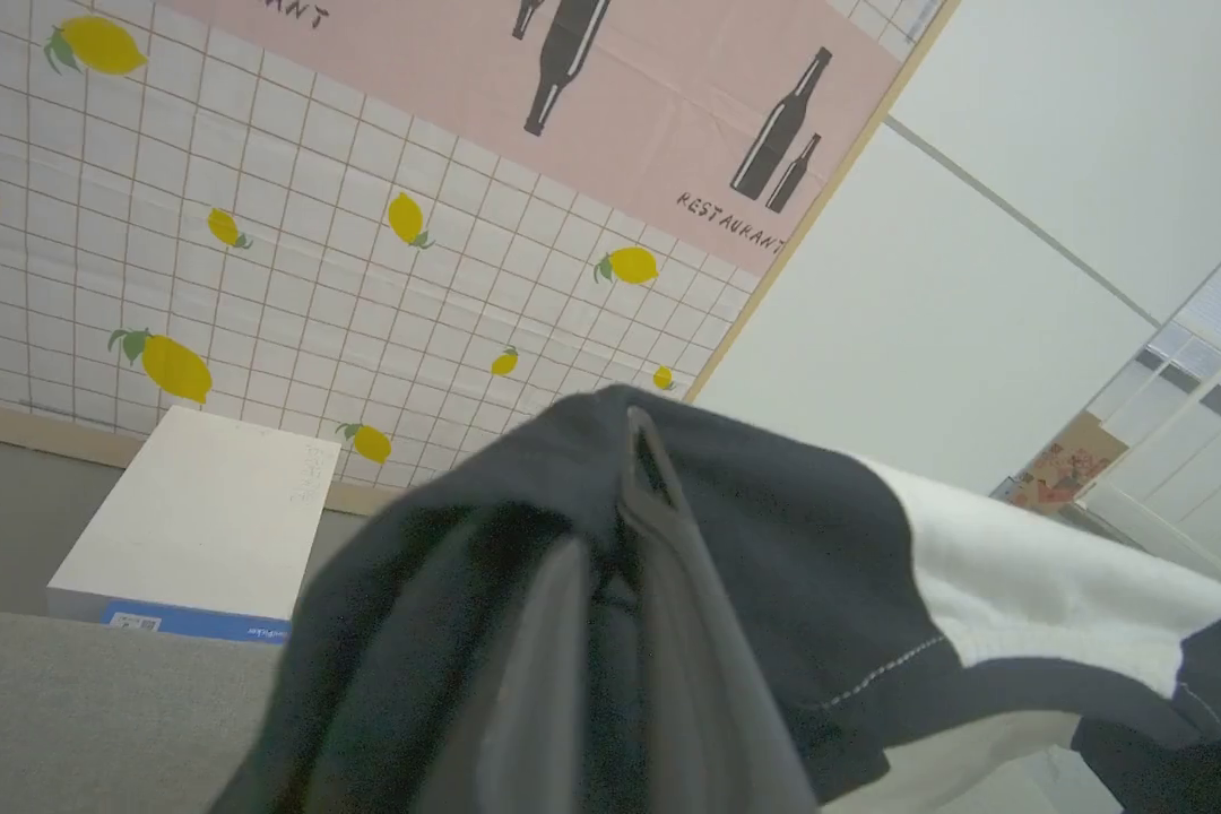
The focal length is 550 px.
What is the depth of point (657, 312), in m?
0.771
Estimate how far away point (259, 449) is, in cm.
73.2
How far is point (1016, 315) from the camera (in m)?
1.057
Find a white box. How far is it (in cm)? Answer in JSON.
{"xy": [195, 520], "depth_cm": 61.2}
